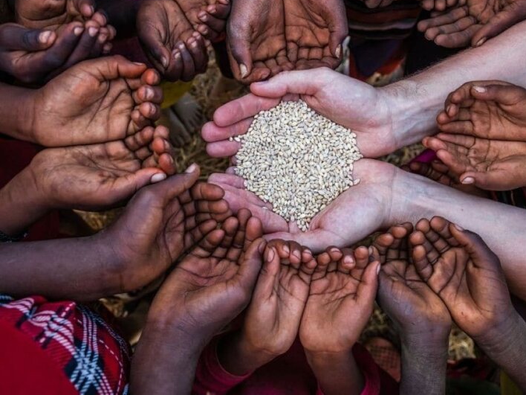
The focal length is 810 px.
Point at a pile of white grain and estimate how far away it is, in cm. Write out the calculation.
Position in the image: (296, 160)
Endpoints: (248, 130), (346, 188)
Apparent size = √((346 − 248)² + (188 − 130)²) = 114 px
True size ≈ 10.5 cm
Depth = focal length × true size / apparent size = 810 × 10.5 / 114 = 74.6 cm
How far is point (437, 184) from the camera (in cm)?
76.0
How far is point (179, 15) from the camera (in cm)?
73.7
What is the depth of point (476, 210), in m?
0.738
